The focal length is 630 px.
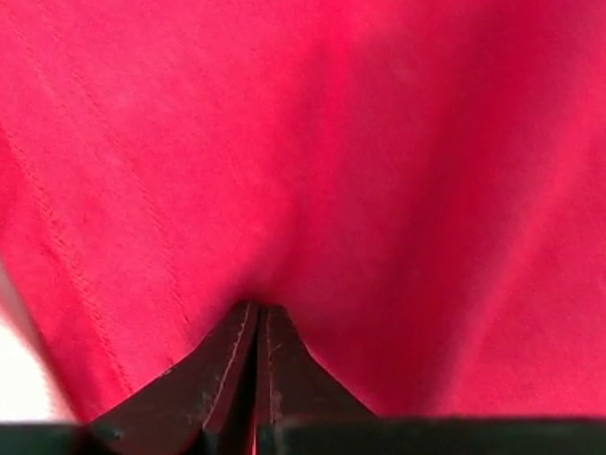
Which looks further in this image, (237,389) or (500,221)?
(500,221)

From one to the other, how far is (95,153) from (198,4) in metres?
0.04

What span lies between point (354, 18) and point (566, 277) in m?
0.07

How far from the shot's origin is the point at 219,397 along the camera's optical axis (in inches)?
3.50

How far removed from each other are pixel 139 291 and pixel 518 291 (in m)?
0.09

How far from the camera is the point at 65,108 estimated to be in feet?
0.45

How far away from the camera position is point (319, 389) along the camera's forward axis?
0.299ft

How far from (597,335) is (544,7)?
7.3 cm

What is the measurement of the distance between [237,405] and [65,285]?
0.212 feet

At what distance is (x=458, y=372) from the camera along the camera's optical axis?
0.482ft

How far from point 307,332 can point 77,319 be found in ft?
0.18

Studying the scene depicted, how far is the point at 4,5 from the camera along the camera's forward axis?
134mm

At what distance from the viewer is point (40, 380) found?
0.470 feet

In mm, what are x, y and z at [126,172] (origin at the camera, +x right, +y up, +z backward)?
(-39, 12, -136)

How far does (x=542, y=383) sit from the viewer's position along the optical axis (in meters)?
0.15

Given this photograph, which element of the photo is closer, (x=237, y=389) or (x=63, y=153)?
(x=237, y=389)

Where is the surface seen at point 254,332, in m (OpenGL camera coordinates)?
(-0.010, -0.022, -0.129)

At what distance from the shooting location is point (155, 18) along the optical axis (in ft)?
0.43

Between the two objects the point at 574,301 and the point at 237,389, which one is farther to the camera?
the point at 574,301

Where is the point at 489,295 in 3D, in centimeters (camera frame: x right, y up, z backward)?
(4.1, -1.5, -14.0)

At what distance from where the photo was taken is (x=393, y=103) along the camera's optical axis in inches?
5.26
